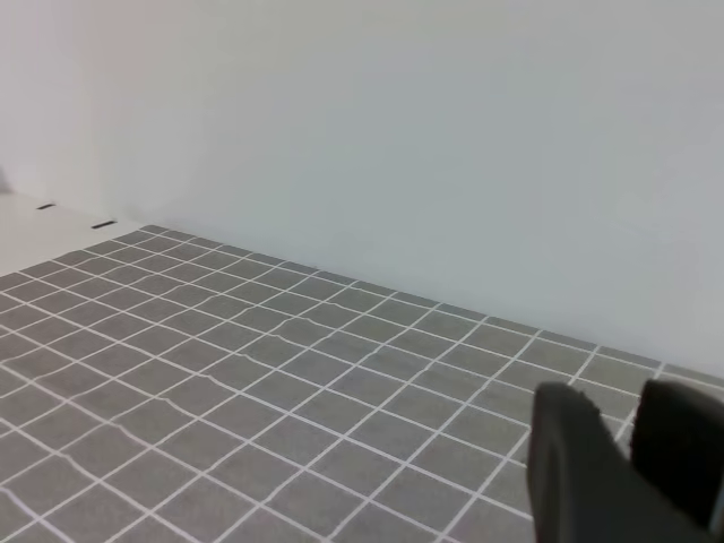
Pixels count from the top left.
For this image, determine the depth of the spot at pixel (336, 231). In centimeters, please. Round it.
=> Its depth is about 68 centimeters.
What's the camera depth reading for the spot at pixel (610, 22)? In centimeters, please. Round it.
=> Looks like 46 centimeters.
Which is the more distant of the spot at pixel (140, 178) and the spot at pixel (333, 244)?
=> The spot at pixel (140, 178) is deeper.
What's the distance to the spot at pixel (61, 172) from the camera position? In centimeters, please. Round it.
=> It's about 94 centimeters away.
